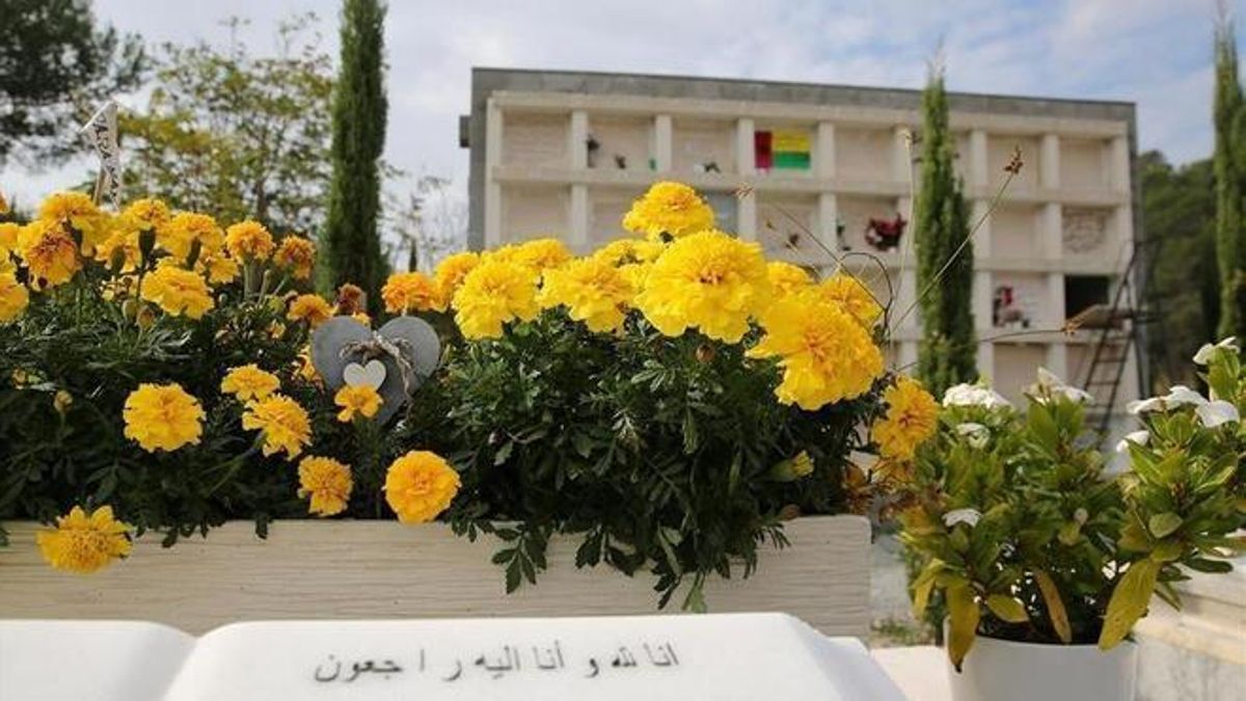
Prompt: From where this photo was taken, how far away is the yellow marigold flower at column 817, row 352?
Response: 73.3 cm

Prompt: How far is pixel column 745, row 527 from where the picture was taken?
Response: 80.9 cm

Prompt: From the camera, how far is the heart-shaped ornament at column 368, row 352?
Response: 88.3 cm

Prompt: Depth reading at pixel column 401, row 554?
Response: 82.3 cm

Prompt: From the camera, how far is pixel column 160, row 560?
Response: 81.8 cm

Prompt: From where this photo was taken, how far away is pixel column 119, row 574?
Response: 81.8 cm

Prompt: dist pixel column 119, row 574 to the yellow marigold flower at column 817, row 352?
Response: 47.5 cm

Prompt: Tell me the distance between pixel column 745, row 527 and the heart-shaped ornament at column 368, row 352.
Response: 29.2 cm

